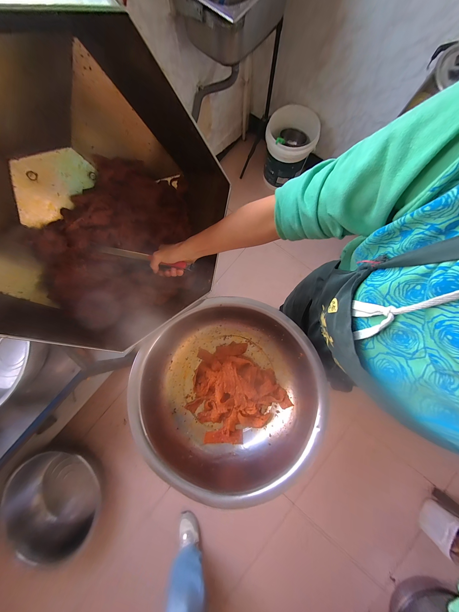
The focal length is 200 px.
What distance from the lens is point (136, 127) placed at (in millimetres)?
470

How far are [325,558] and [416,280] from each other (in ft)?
5.887

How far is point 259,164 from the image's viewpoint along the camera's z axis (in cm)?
148.4

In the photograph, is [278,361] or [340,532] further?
[340,532]

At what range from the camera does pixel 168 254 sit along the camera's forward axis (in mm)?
429

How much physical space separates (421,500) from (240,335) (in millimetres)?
1463

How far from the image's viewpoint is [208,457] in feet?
1.636

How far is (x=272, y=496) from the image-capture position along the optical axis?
0.411 m

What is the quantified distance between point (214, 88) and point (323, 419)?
1488mm

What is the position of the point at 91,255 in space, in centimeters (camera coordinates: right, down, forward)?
(-33.8, -12.5, 48.8)

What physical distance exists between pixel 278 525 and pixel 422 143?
1.784 metres

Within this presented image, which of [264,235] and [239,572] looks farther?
[239,572]

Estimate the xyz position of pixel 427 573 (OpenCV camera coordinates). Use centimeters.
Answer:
(97.7, 132.2, 98.4)

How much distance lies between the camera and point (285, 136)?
1.280 m

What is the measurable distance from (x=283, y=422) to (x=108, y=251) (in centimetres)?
62.1

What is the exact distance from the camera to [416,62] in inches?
28.28

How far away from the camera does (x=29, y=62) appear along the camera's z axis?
373 millimetres

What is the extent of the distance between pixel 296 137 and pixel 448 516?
7.173 ft

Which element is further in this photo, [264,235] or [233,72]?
[233,72]

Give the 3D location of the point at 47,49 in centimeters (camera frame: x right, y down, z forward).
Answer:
(-33.3, -47.1, 36.5)

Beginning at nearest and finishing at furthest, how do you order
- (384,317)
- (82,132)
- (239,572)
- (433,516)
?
1. (384,317)
2. (82,132)
3. (433,516)
4. (239,572)

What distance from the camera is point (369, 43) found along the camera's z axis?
79.0 centimetres

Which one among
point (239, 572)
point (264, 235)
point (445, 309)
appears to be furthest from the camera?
point (239, 572)
